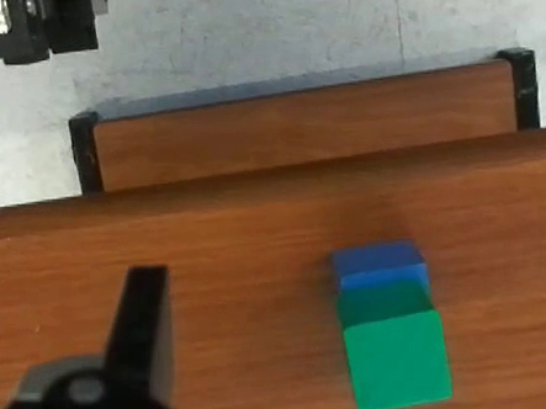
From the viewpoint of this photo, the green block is 27.1 centimeters away.
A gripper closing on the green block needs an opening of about 2.9 centimeters.
